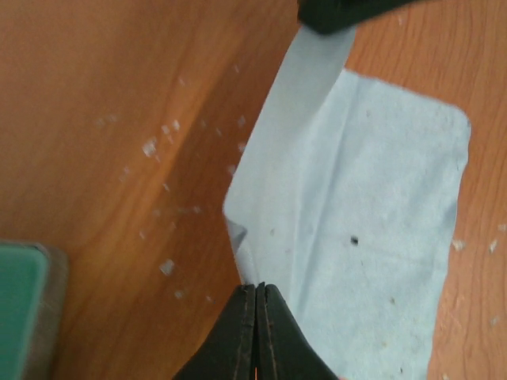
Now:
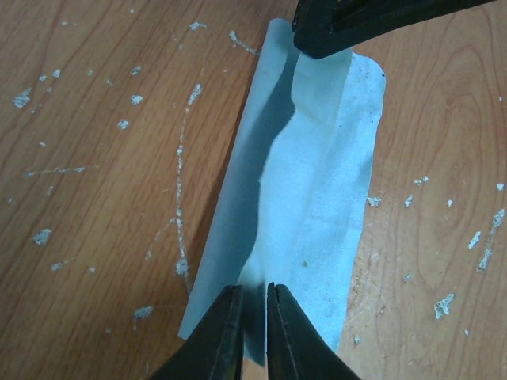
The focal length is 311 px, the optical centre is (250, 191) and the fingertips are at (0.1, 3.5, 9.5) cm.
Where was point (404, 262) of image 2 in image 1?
[490, 306]
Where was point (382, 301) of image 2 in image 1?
[468, 342]
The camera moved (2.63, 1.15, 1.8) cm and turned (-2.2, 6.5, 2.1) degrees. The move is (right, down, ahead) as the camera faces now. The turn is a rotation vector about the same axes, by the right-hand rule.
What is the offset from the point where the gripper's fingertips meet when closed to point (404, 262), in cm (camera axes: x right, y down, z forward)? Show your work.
In image 1: (490, 306)
Lens distortion: small
With the camera's turn undone = (490, 306) rotated by (2.2, -6.5, -2.1) degrees = (439, 277)
Disparity in x = 439 - 404 = 35 px
Pixels from centre = 439 - 250 = 189 px
Depth = (focal length * move right - pixels from centre * move ahead) / disparity = (311 * 2.63 - 189 * 1.8) / 35 = (817.93 - 340.2) / 35 = 477.73 / 35 = 13.6 cm
Right of the camera = (x - centre x) * depth / focal length = (404 - 250) * 13.6 / 311 = 6.7 cm
Down from the camera = (y - centre y) * depth / focal length = (262 - 191) * 13.6 / 311 = 3.1 cm
From the fingertips = (right, down, depth) - fingertips = (6.7, 3.1, 13.6) - (0.1, 3.5, 9.5) = (6.6, -0.4, 4.1) cm
Would the fingertips close on that exact spot? no
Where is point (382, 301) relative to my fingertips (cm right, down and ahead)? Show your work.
In image 1: (468, 342)
Lens distortion: small
With the camera's turn undone = (468, 342) rotated by (2.2, -6.5, -2.1) degrees = (421, 311)
Disparity in x = 421 - 382 = 39 px
Pixels from centre = 421 - 250 = 171 px
Depth = (focal length * move right - pixels from centre * move ahead) / disparity = (311 * 2.63 - 171 * 1.8) / 39 = (817.93 - 307.8) / 39 = 510.13 / 39 = 13.1 cm
Right of the camera = (x - centre x) * depth / focal length = (382 - 250) * 13.1 / 311 = 5.6 cm
Down from the camera = (y - centre y) * depth / focal length = (301 - 191) * 13.1 / 311 = 4.6 cm
From the fingertips = (right, down, depth) - fingertips = (5.6, 4.6, 13.1) - (0.1, 3.5, 9.5) = (5.5, 1.1, 3.6) cm
Would the fingertips close on that exact spot? no
